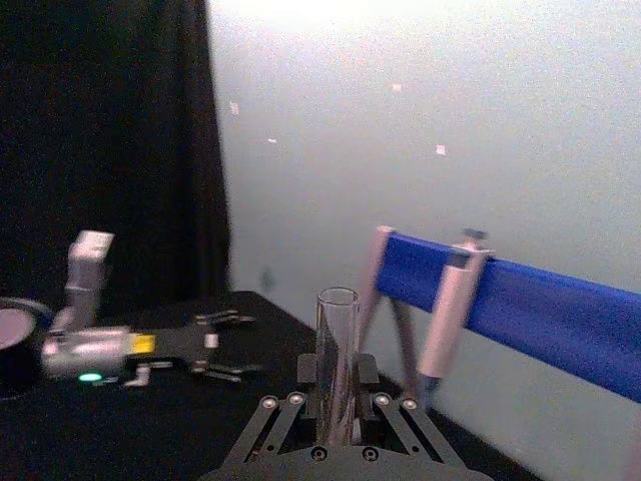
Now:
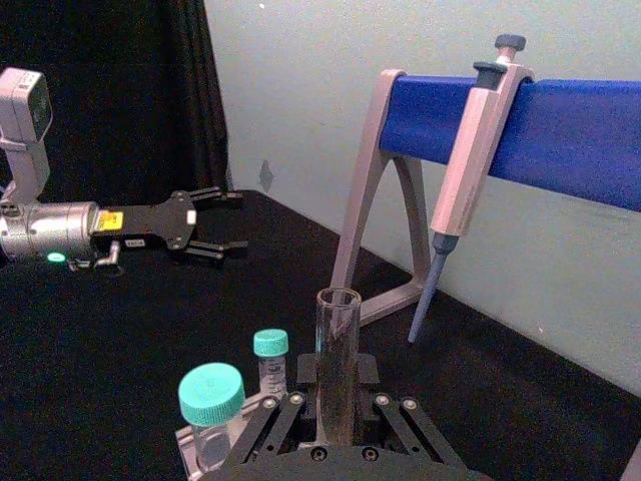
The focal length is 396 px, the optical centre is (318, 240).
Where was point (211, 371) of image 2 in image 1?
out of view
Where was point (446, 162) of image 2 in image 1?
[432, 313]
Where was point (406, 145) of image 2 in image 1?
[399, 291]
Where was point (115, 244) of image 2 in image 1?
[143, 365]
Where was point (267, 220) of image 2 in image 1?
[268, 327]
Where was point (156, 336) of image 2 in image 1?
[168, 451]
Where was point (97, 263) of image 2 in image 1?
[125, 383]
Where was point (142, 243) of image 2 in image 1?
[166, 364]
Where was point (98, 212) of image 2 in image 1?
[131, 336]
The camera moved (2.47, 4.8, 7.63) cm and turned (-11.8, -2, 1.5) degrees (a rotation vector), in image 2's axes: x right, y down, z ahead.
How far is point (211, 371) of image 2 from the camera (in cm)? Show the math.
In image 1: out of view, so can't triangulate
Estimated depth ≈ 21.9 cm
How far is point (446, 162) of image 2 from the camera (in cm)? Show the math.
In image 1: (432, 313)
Lens distortion: small
Corrected for the turn = (432, 313) rotated by (11.8, 2, -1.5) degrees = (446, 228)
Shift in y = 228 - 162 = 66 px
Pixels from centre = 228 - 240 = -12 px
Depth = (focal length · move down - pixels from centre · move ahead) / shift = (396 · 4.8 - (-12) · 7.63) / 66 = (1900.8 - (-91.56)) / 66 = 1992.36 / 66 = 30.2 cm
